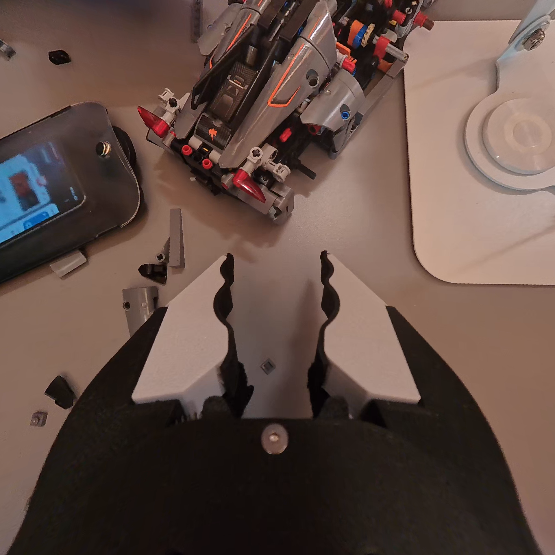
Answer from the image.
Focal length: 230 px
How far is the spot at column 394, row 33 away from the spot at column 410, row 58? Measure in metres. about 0.030 metres
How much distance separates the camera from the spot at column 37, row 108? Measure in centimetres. about 20.2 centimetres
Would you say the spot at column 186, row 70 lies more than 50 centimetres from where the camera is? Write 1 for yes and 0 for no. 0
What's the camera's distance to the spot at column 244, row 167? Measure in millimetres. about 132 millimetres
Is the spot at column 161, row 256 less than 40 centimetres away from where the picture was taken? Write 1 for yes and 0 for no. 1
